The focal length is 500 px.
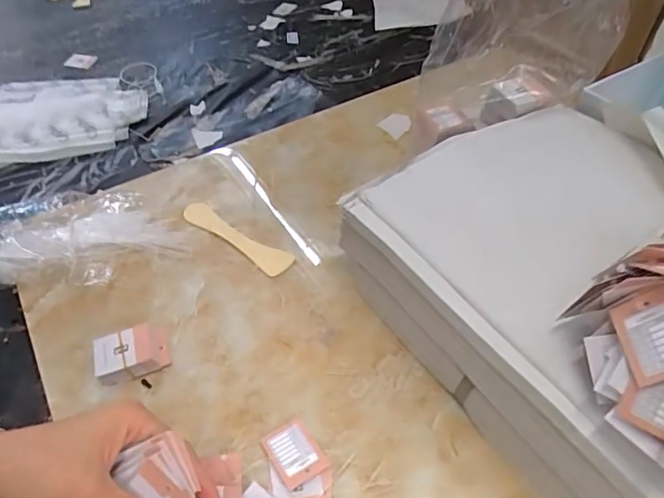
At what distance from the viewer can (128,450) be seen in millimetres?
301

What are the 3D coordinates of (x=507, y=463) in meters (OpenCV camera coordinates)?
(0.138, 0.170, 0.407)

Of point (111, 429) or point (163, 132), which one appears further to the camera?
point (163, 132)

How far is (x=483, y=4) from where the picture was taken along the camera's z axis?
0.47m

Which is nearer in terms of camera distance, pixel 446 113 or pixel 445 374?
pixel 445 374

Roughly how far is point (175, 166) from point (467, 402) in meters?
0.48

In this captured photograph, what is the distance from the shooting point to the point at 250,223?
0.58 meters

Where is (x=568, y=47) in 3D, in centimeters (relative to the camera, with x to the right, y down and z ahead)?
(22.9, -19.6, 50.3)

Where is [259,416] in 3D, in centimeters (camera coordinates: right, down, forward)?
(-6.3, 14.4, 43.0)

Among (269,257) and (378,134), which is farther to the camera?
(378,134)

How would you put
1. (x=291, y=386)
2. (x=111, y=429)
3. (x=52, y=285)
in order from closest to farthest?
(x=111, y=429) → (x=291, y=386) → (x=52, y=285)

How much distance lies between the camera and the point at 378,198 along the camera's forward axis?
0.49m

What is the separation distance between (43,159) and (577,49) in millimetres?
665

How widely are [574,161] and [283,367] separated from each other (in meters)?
0.37

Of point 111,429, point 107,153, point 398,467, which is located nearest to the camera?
point 111,429

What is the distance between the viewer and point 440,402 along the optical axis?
44.5 cm

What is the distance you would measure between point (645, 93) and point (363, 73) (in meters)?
0.40

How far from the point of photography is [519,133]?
527mm

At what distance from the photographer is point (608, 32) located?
0.49 metres

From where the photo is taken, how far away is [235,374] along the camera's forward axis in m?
0.45

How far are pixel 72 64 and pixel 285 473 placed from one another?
86.9 centimetres

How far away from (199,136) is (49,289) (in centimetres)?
33.4

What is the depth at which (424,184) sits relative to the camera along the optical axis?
51.8 cm
